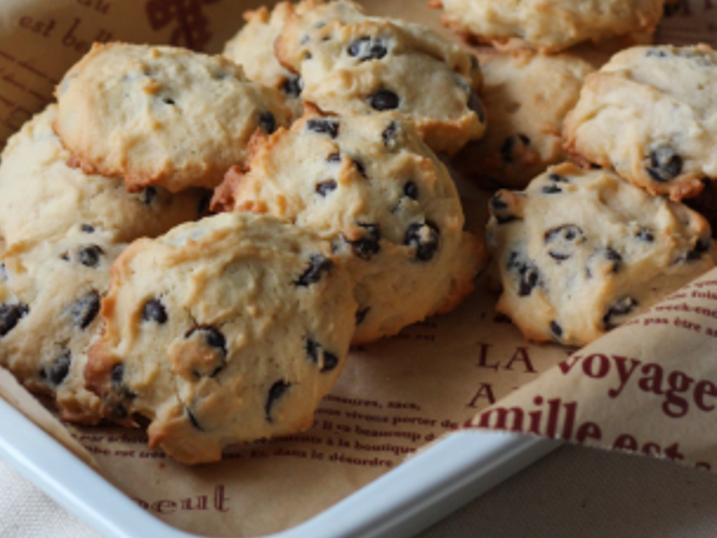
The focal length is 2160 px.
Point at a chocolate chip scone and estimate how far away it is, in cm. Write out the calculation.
Pixel: (366, 213)
Endpoints: (272, 138), (468, 293)
Apparent span = √((468 − 272)² + (293 − 138)²) = 250 px
Real span ≈ 6.3 cm
Distance = focal length × real span / apparent span = 2160 × 6.3 / 250 = 54.4 cm
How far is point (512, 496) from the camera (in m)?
0.54
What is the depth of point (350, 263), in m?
0.53
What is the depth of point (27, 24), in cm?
60.1
